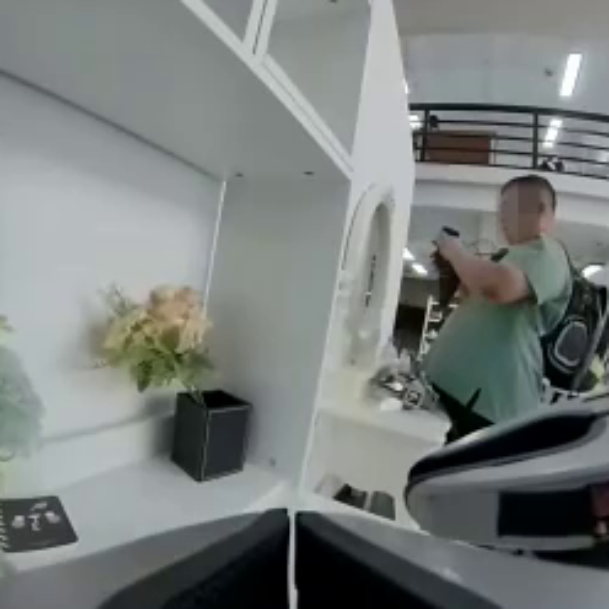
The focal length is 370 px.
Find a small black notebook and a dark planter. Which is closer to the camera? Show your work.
Small black notebook: pixel (33, 524), depth ~ 33.4 cm
Dark planter: pixel (207, 430), depth ~ 52.7 cm
Compare the depths: 33.4 < 52.7
Closer to the camera: small black notebook
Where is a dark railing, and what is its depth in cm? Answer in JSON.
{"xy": [546, 138], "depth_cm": 366.7}
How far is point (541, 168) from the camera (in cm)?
368.1
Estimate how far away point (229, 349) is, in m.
0.643
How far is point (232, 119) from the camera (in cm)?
39.4
